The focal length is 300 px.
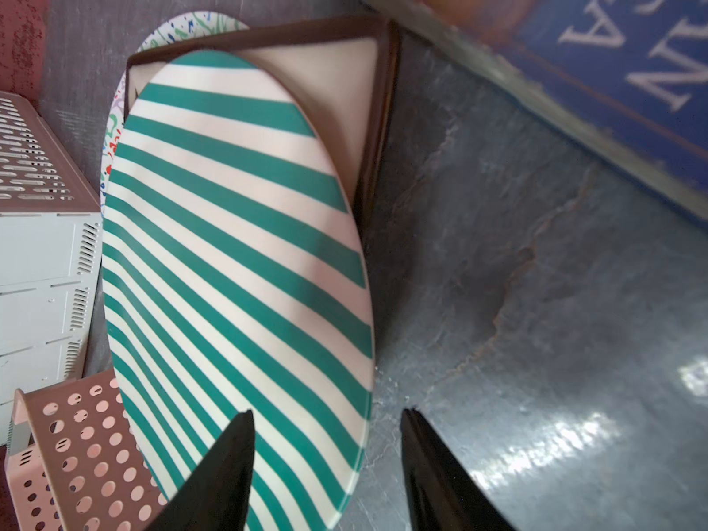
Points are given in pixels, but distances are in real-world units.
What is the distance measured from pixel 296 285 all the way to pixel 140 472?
24.8cm

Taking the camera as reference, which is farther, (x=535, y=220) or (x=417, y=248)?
(x=417, y=248)

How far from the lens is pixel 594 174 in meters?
0.10

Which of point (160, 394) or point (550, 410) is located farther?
point (160, 394)

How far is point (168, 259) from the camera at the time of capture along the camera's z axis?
17.2 cm

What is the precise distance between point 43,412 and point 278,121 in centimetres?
28.5

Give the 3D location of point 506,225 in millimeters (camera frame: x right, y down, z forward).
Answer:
(55, -14, 117)

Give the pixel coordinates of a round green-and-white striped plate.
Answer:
[235, 258]

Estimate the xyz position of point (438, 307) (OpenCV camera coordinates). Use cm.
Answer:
(3.5, 1.6, 13.2)

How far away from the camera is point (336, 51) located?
0.10 meters

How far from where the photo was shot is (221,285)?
14.6cm

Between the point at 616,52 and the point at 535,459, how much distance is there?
0.13 meters

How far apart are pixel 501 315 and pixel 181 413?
192 mm

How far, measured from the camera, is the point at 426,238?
0.428 feet

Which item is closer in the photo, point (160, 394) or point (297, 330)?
point (297, 330)

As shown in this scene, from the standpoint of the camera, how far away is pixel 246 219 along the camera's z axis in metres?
0.13

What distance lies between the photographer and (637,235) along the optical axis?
10.0 cm

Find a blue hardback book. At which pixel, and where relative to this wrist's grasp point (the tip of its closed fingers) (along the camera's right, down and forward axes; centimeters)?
(638, 68), offset (8.0, -9.4, -1.5)

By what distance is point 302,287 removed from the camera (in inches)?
4.55
